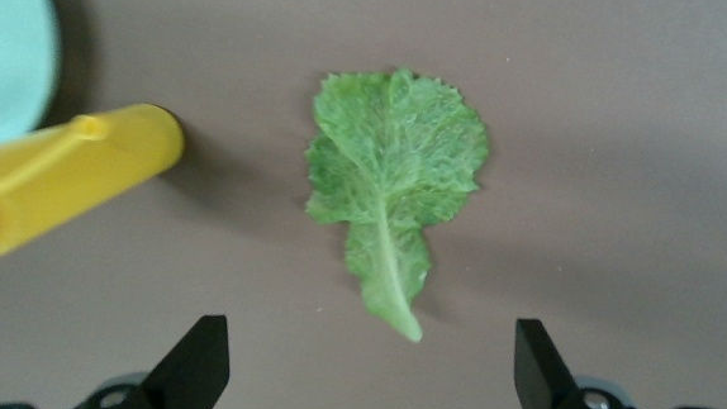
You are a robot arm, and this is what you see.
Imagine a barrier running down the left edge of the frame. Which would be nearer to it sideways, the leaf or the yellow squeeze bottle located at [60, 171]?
the yellow squeeze bottle

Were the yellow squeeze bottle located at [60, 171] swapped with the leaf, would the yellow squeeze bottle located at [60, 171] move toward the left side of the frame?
no

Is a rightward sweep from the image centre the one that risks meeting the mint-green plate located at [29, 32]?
no

